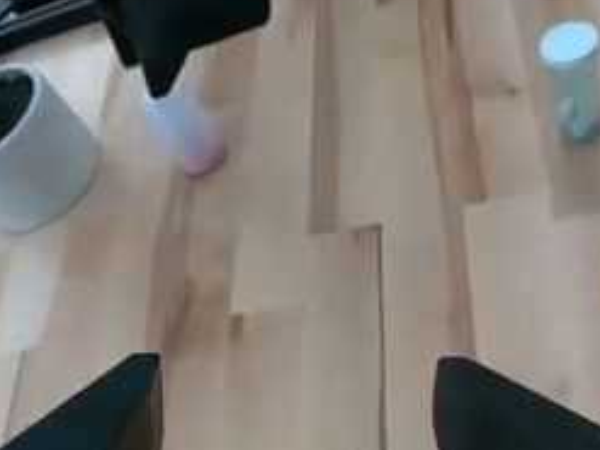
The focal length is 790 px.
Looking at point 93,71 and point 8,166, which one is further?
point 93,71

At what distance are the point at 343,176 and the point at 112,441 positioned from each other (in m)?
0.40

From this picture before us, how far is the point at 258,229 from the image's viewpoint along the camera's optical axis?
46.8cm

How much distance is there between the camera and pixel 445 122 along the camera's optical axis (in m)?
0.46

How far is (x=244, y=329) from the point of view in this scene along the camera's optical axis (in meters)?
0.43

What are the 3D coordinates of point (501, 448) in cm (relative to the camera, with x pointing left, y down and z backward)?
(-2.1, 2.4, -8.6)

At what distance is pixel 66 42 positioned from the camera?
67.2 centimetres

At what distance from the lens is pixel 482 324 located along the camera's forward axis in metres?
0.38

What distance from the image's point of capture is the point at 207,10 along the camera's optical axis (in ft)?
1.15

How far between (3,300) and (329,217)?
0.23m

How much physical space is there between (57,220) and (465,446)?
486 millimetres

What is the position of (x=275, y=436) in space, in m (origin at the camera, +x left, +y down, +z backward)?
(0.013, 0.104, -0.384)

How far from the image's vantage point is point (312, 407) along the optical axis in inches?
15.21

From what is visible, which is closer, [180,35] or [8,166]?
[180,35]

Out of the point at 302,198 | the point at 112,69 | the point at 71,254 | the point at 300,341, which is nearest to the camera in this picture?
the point at 300,341

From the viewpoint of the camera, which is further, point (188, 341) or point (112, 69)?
point (112, 69)

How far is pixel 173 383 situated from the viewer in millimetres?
425

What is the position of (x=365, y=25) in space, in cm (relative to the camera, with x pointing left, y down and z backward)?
(-4.2, -13.3, -53.7)

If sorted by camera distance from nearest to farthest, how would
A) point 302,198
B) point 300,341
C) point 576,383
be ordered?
1. point 576,383
2. point 300,341
3. point 302,198

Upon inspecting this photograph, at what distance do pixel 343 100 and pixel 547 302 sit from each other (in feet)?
0.63

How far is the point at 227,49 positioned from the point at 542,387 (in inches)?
13.44

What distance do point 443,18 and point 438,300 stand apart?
206 millimetres

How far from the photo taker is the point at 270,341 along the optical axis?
41.7 centimetres
